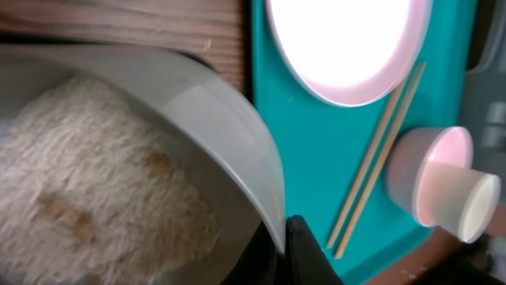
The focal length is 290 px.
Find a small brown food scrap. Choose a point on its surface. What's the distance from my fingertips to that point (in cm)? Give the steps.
Where the fingertips would meet: at (281, 227), depth ≈ 9.5 cm
Small brown food scrap: at (56, 208), depth ≈ 11.3 cm
Forward = object depth - fingertip depth = 11.3 - 9.5 = 1.8 cm
Right of the fingertips ≈ -8.8 cm
Down from the fingertips ≈ -0.1 cm
Straight-line distance = sqrt(forward^2 + right^2 + down^2) = sqrt(1.8^2 + (-8.8)^2 + (-0.1)^2) = 9.0 cm
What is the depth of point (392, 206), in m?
0.363
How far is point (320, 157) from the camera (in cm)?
27.2
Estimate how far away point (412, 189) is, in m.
0.302
